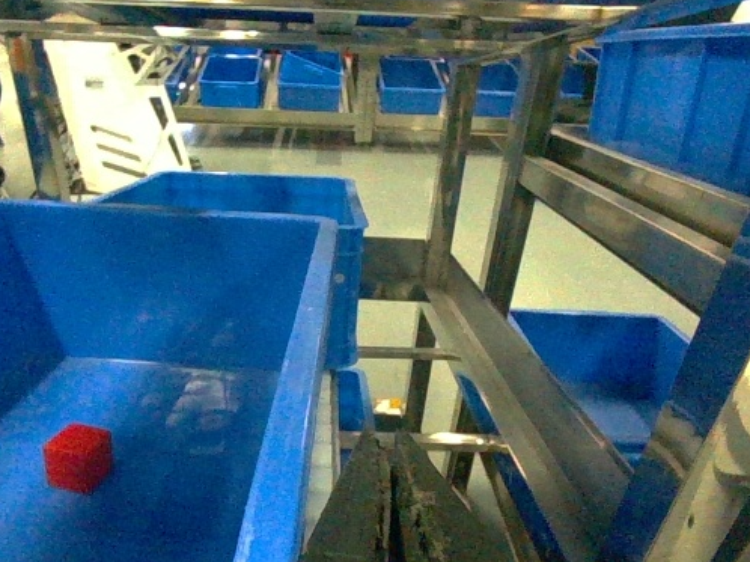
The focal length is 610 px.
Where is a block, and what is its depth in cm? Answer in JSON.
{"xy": [77, 457], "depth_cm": 44.1}
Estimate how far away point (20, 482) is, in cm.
46.4
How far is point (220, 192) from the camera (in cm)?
101.4
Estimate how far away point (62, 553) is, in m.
0.41
